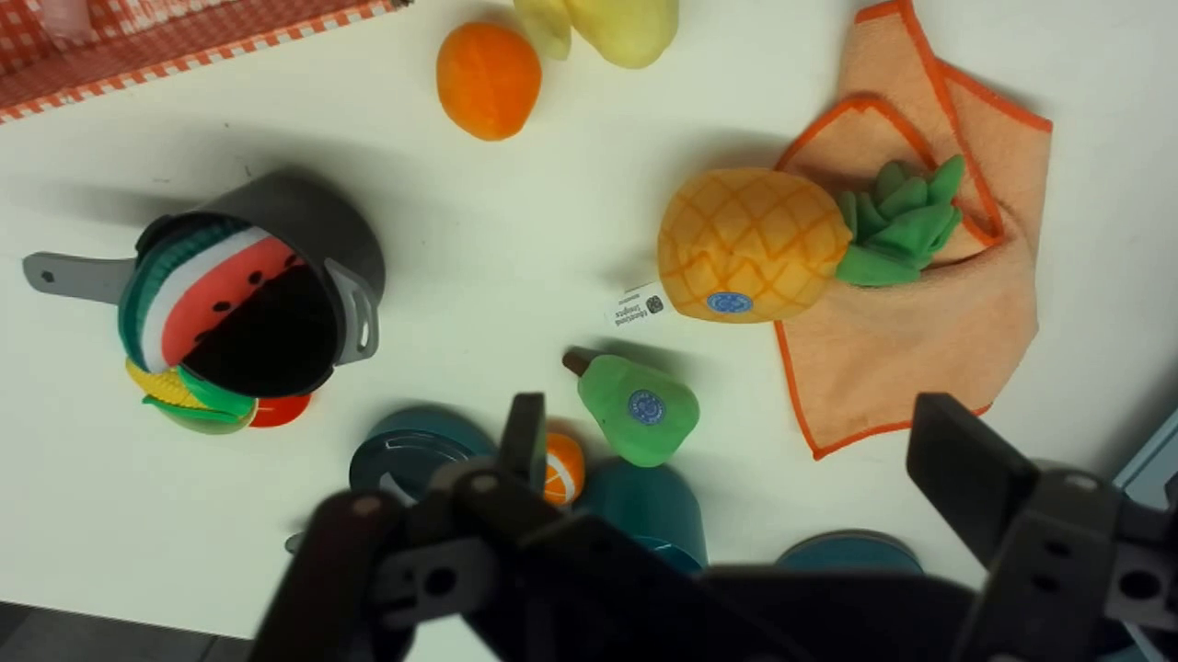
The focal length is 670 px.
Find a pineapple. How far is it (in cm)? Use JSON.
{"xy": [758, 235], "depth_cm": 32.8}
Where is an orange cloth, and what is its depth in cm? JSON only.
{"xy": [934, 334], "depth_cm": 41.5}
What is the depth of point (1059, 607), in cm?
8.0
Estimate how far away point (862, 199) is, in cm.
36.4
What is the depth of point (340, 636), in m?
0.082
